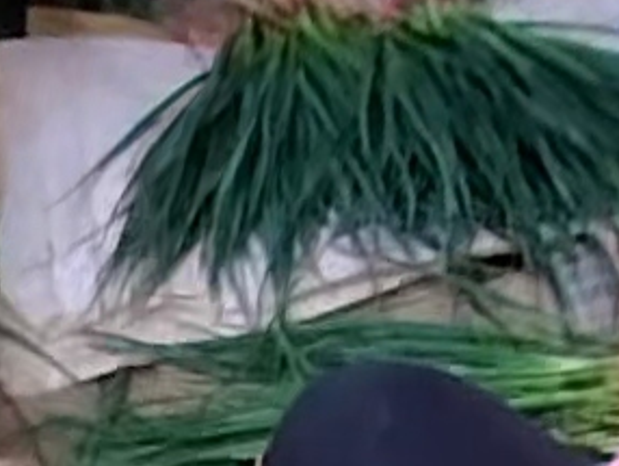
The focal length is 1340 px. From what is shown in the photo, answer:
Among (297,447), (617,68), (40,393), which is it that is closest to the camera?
(297,447)

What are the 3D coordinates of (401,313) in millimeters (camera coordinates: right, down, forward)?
(86, 75, 1258)

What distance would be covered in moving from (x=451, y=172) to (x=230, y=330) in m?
0.297

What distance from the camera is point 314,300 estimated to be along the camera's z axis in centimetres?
127.0

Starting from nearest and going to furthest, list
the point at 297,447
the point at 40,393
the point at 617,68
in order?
1. the point at 297,447
2. the point at 40,393
3. the point at 617,68

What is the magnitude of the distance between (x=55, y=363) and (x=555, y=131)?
0.596m

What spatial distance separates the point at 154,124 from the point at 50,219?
254 millimetres

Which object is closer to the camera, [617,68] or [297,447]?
[297,447]

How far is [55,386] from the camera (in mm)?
1262

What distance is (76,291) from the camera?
133.8 centimetres

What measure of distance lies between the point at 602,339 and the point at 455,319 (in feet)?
0.479

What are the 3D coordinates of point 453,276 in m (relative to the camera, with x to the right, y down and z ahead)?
(0.138, 0.042, 1.288)

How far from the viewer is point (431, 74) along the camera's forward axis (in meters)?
1.555

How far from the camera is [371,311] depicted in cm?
126.0

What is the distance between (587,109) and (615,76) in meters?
0.099

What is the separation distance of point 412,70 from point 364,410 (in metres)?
1.036

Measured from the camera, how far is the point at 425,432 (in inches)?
21.21

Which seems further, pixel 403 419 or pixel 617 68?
pixel 617 68

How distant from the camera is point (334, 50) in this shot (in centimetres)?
167.3

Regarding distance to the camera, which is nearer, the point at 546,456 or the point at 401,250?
the point at 546,456

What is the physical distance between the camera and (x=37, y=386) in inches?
49.40

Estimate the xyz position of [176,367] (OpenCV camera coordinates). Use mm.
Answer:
(-123, 124, 1241)

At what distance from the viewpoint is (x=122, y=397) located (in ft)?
4.051
